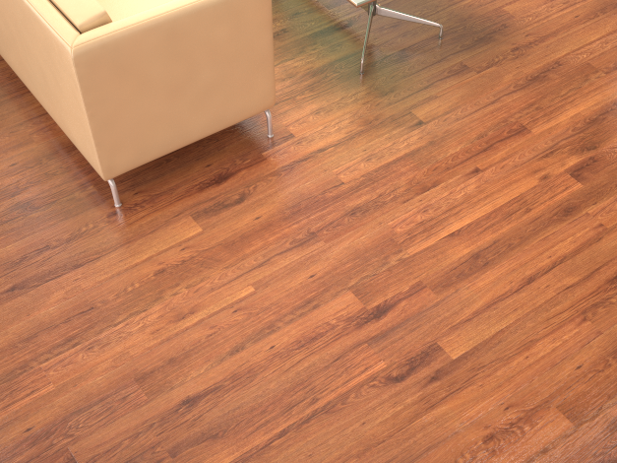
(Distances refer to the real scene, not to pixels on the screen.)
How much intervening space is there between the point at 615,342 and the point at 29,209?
247 centimetres

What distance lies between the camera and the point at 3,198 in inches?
151

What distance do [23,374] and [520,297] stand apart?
1918 mm

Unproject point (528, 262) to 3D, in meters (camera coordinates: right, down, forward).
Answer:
(0.91, 0.13, 3.55)

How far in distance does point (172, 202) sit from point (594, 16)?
2.56 m

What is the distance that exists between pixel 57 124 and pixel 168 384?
159cm

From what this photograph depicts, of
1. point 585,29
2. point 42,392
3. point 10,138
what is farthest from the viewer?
point 585,29

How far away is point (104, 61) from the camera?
3.30m

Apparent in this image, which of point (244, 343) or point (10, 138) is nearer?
point (244, 343)

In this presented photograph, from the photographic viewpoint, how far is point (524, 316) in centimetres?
336

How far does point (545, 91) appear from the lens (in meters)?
4.33

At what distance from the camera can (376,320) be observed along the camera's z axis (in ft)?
11.0

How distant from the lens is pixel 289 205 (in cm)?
379

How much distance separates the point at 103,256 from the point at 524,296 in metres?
1.71

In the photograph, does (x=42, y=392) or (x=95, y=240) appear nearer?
(x=42, y=392)

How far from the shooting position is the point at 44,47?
11.4 feet

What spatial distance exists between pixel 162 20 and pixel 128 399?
141cm

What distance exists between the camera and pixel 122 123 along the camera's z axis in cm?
352

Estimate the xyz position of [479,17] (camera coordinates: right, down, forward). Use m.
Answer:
(0.92, -1.14, 4.76)

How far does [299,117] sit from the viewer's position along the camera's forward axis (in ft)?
13.7

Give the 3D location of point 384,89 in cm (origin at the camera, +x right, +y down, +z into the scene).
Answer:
(37, -69, 434)

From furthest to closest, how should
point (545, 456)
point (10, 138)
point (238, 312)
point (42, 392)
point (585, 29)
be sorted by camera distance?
point (585, 29), point (10, 138), point (238, 312), point (42, 392), point (545, 456)

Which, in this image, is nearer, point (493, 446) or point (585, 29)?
point (493, 446)
